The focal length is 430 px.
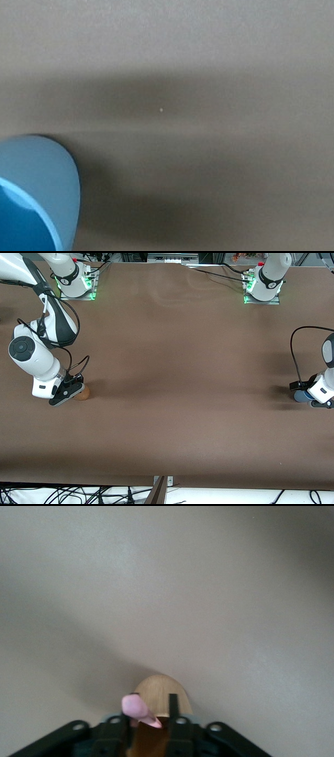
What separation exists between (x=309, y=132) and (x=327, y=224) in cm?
6.6

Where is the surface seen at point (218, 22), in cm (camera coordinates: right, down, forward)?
(3.0, -6.1, 25.6)

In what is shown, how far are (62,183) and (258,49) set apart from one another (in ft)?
0.457

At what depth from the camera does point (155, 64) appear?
0.261 metres

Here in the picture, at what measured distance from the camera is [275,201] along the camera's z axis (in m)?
0.287

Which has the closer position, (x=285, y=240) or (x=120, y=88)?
(x=120, y=88)

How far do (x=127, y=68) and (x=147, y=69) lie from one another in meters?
0.013

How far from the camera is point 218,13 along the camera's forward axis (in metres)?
0.254

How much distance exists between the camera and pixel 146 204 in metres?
0.285

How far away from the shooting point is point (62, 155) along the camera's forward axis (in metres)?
0.257

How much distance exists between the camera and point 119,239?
0.956 ft

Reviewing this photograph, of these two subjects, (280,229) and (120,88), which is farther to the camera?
(280,229)

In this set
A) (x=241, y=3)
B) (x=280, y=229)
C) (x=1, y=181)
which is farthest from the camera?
(x=280, y=229)

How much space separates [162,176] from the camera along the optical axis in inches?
11.03

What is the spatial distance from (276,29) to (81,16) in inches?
4.58

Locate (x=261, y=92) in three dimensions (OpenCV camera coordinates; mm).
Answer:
(57, -20, 267)

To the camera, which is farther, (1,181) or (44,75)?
(44,75)

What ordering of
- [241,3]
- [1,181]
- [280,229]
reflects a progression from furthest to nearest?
[280,229] → [241,3] → [1,181]

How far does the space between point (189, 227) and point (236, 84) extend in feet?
0.331

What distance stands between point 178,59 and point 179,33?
0.050ft

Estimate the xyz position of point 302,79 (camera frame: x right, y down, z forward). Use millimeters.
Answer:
(82, -28, 266)

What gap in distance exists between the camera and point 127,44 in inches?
10.12

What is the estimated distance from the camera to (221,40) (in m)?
0.258
